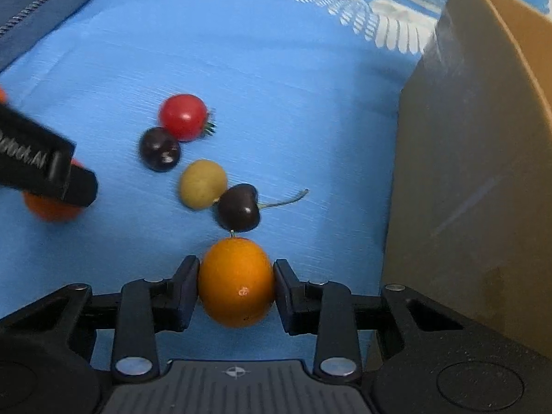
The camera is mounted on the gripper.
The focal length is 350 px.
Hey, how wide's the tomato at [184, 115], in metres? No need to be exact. About 0.03 metres
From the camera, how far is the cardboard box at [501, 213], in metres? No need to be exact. About 0.10 metres
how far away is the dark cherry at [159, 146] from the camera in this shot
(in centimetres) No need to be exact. About 20 centimetres
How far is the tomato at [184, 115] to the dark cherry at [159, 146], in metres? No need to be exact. About 0.03 metres
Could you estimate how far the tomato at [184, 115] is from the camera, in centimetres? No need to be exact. About 21 centimetres
